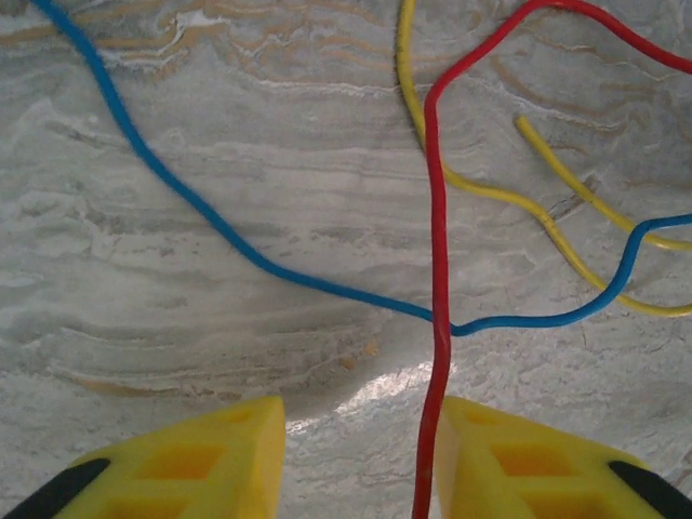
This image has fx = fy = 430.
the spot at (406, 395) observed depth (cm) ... 12.2
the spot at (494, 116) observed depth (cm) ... 12.0
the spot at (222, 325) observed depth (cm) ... 10.5
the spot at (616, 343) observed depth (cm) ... 14.3
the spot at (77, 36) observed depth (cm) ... 8.8
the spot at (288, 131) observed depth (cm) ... 10.4
